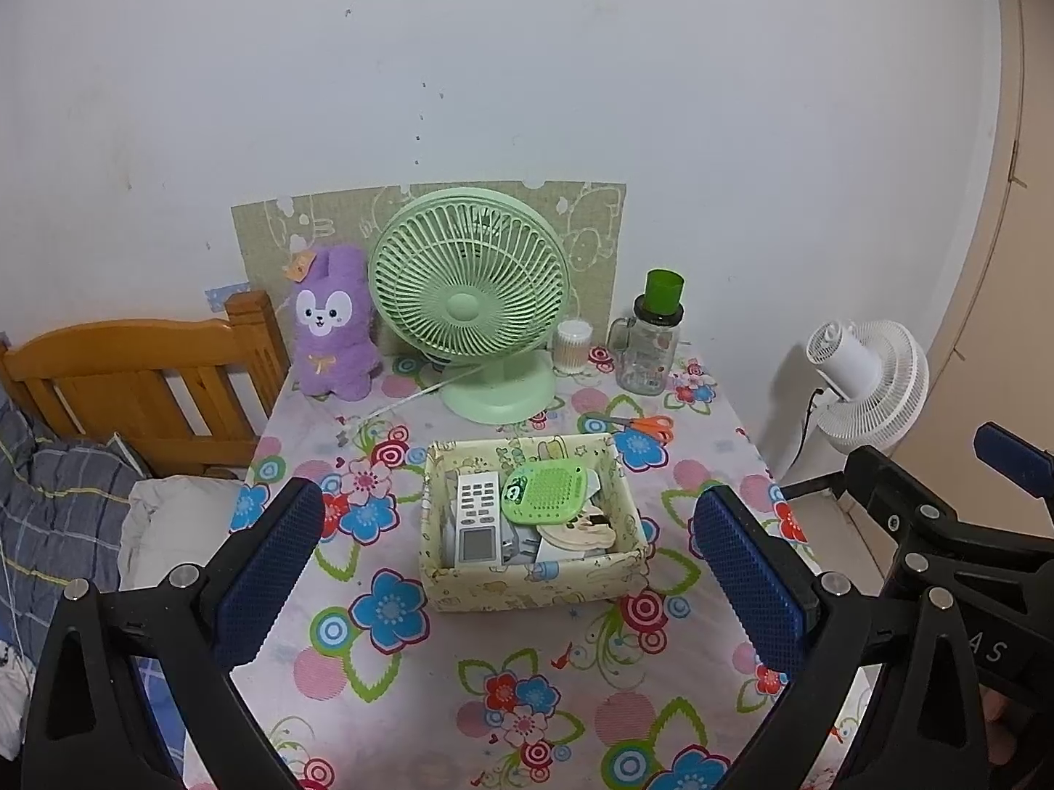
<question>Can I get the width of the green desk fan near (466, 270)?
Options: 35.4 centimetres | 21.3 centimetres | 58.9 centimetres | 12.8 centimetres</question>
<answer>21.3 centimetres</answer>
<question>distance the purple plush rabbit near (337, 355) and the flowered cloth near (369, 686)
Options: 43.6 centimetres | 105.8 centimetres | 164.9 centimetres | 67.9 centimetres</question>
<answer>43.6 centimetres</answer>
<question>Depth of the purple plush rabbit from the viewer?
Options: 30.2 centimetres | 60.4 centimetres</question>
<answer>60.4 centimetres</answer>
